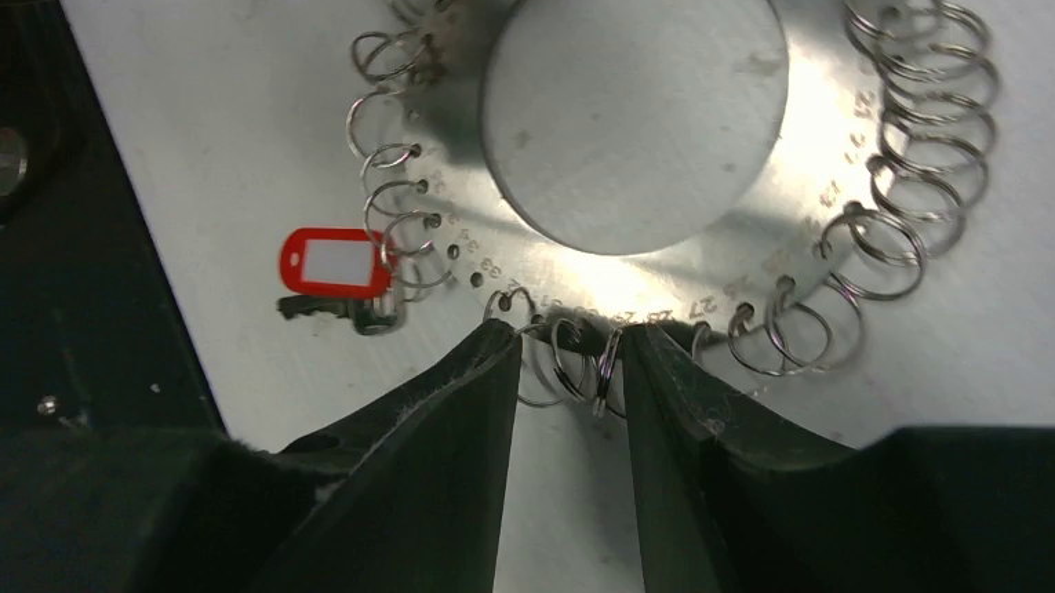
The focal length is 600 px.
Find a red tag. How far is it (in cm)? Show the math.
Position in the image: (330, 262)
Endpoints: (334, 296), (336, 229)
Apparent size = sqrt((336 - 334)^2 + (296 - 229)^2) = 67 px
Physical size ≈ 2.2 cm
Distance = focal length * physical size / apparent size = 600 * 2.2 / 67 = 19.7 cm
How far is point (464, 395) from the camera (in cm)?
9.5
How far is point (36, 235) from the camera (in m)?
0.259
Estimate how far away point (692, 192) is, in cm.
15.4
